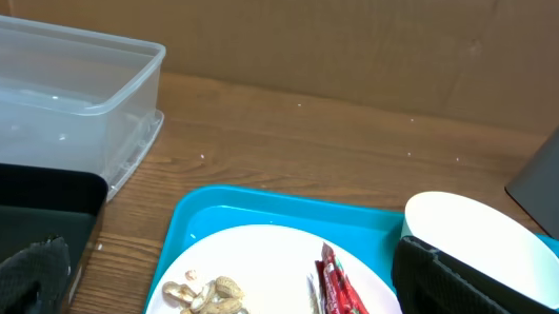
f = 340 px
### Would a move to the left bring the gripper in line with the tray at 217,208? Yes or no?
yes

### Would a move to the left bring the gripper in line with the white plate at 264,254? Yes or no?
no

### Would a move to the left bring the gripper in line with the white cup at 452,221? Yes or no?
no

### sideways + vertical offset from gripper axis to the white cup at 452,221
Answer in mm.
right 213, down 152

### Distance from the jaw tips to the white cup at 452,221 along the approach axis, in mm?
183

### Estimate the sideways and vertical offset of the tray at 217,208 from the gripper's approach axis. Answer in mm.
left 14, down 146

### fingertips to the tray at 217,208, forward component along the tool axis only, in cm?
19.7

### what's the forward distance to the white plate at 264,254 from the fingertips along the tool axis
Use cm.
14.1

